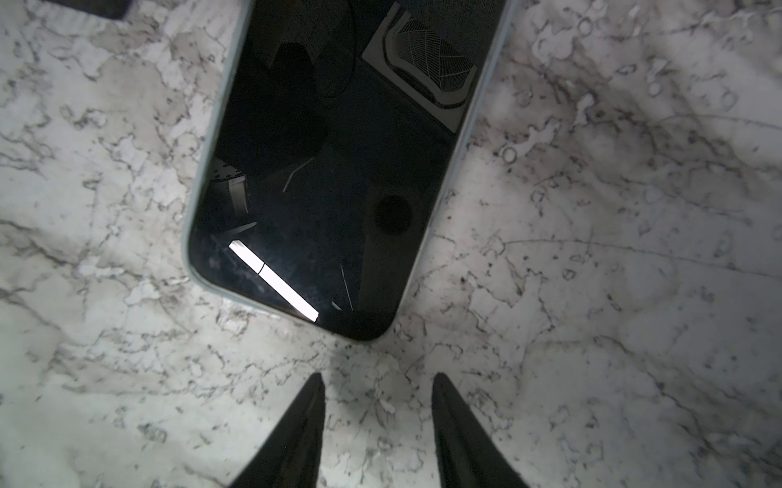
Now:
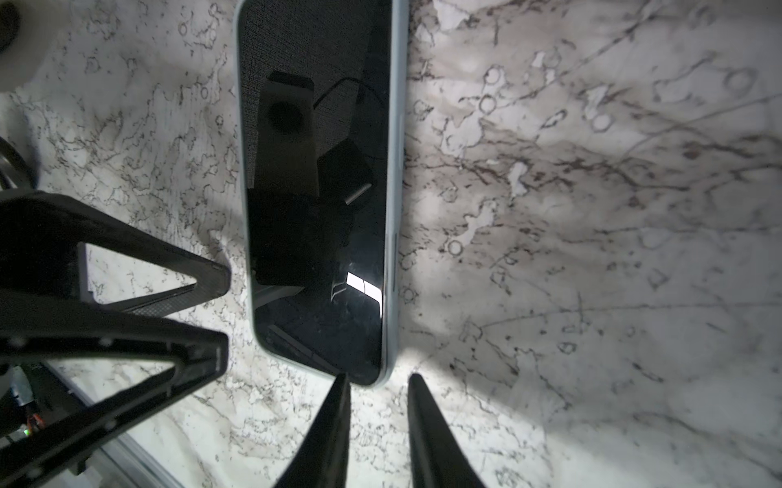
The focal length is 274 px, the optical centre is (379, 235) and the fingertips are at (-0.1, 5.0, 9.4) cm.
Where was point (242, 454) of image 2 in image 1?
[73, 389]
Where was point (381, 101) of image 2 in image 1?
out of view
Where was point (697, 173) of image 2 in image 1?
[690, 154]
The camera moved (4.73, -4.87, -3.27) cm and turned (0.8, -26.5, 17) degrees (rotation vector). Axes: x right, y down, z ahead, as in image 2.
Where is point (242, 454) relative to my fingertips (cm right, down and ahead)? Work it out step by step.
Match in image 1: (73, 389)
Lens distortion: small
With the camera's turn undone = (73, 389) rotated by (-0.8, 26.5, -17) degrees = (307, 399)
Parallax in x = 307 - 242 = 65 px
Pixels from centre = 307 - 379 = -72 px
Depth = (focal length * move right - pixels from centre * move ahead) / parallax = (274 * 4.73 - (-72) * (-3.27)) / 65 = (1296.02 - 235.44) / 65 = 1060.58 / 65 = 16.3 cm
Right of the camera ~ -8.2 cm
Down from the camera ~ 12.3 cm
From the fingertips = (right, down, depth) - fingertips = (-8.2, 12.3, 16.3) - (-0.1, 5.0, 9.4) = (-8.1, 7.3, 6.9) cm
Between the fingers? no
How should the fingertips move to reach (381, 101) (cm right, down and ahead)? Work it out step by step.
Match in image 1: out of view, so can't triangulate
Estimated depth ~ 9.4 cm
Right of the camera ~ 0.0 cm
Down from the camera ~ -4.3 cm
From the fingertips = (right, down, depth) - fingertips = (0.0, -4.3, 9.4) - (-0.1, 5.0, 9.4) = (0.1, -9.3, 0.0) cm
Between the fingers? no
